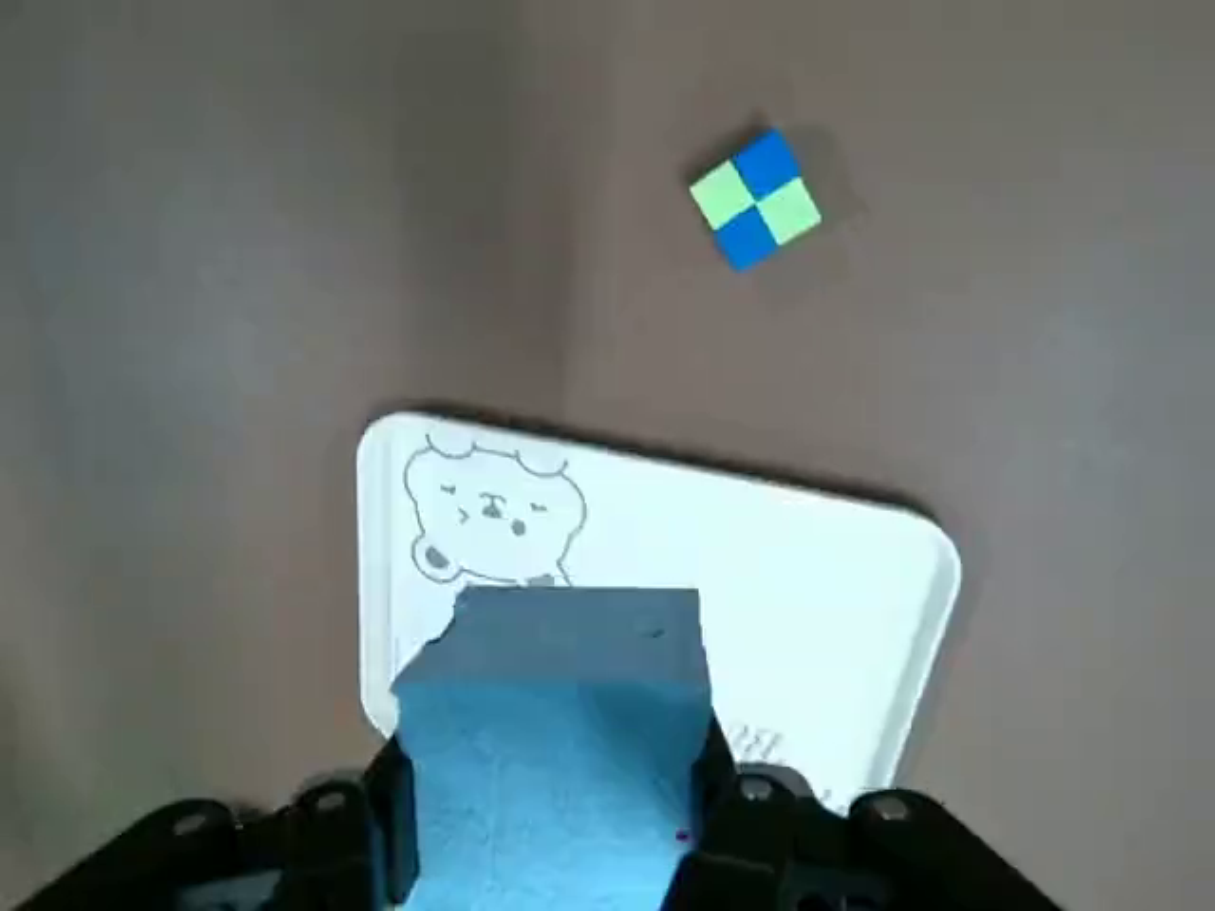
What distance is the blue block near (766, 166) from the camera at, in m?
About 0.292 metres.
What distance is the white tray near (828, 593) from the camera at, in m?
About 0.367 metres.
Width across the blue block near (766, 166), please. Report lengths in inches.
Best guess: 0.8 inches.
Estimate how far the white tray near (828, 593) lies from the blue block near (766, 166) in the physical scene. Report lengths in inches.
Approximately 8.0 inches.
